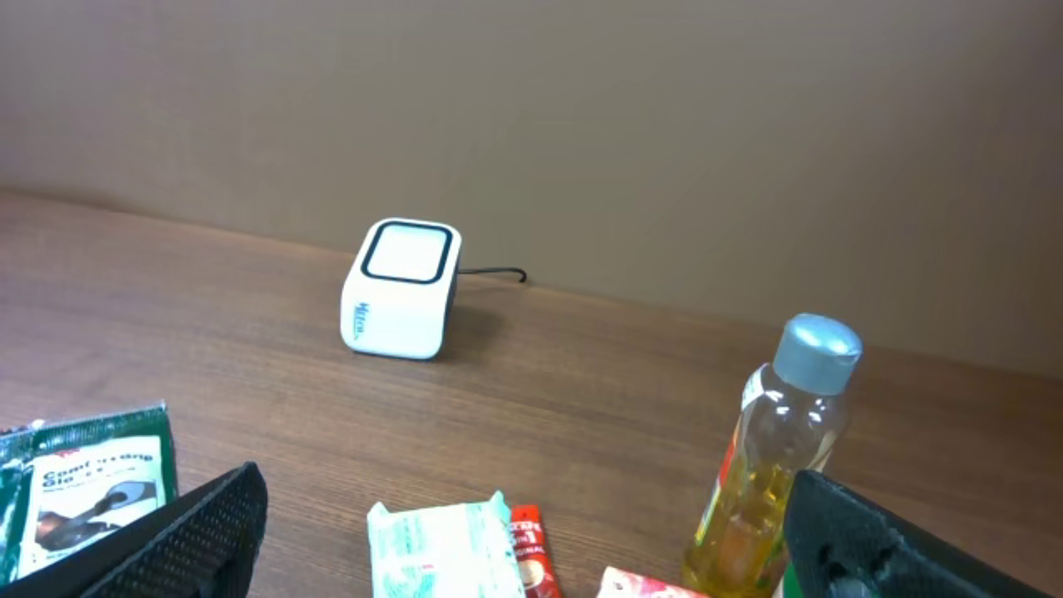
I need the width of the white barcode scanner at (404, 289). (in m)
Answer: It measures about 0.091 meters.
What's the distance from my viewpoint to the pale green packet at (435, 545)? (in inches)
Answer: It's 10.5 inches away.
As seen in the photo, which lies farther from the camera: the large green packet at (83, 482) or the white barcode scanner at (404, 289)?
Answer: Looks like the white barcode scanner.
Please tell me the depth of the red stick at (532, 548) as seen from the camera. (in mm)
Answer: Roughly 297 millimeters from the viewpoint.
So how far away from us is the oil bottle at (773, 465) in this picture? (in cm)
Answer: The depth is 24.0 centimeters.
